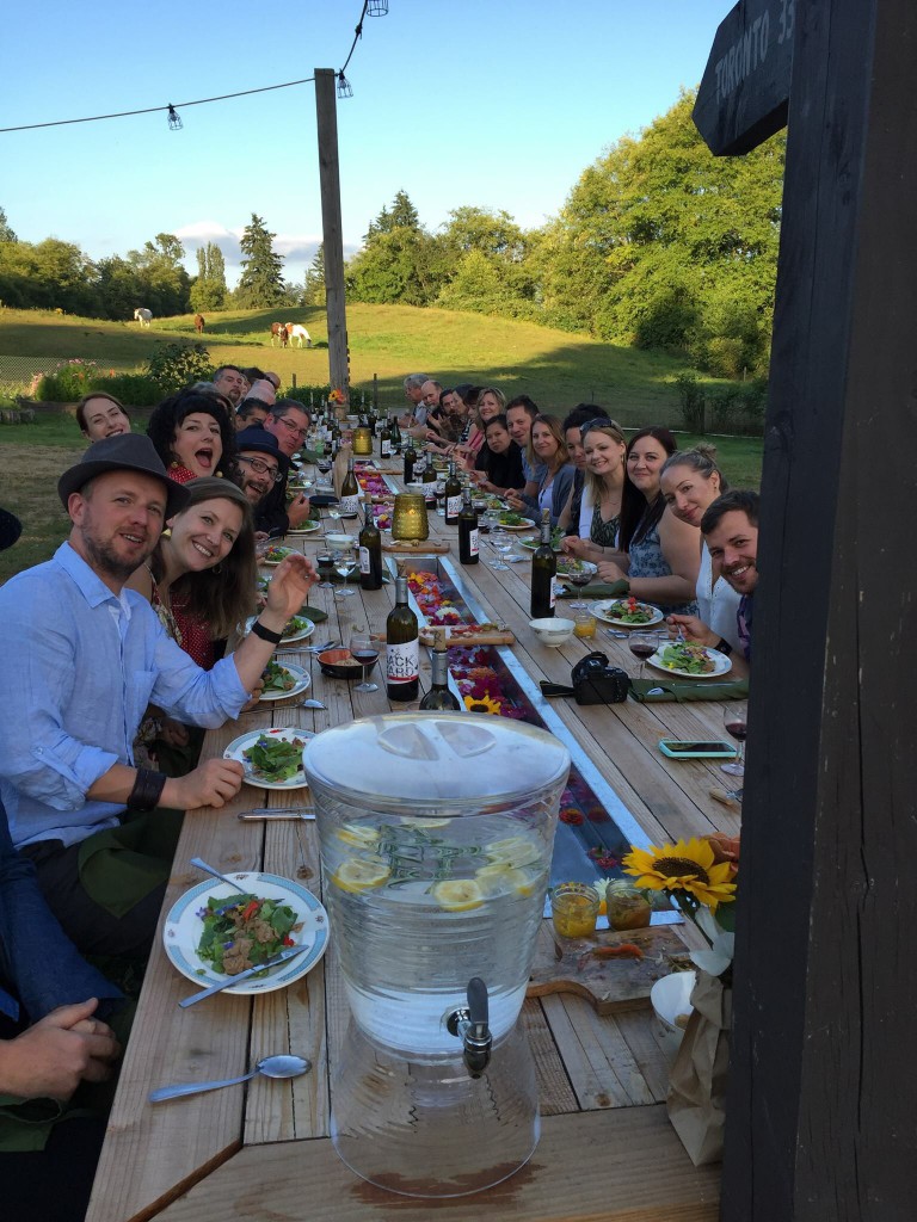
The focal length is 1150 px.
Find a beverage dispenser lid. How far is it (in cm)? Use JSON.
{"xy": [436, 761], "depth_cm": 129.4}
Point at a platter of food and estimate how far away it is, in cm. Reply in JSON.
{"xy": [245, 931], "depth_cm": 160.3}
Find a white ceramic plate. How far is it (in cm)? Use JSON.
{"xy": [264, 888], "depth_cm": 172.3}
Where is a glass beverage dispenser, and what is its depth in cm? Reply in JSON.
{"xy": [436, 939], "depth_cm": 121.6}
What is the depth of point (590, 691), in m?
2.497
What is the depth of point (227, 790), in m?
2.036
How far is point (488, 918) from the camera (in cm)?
122.0
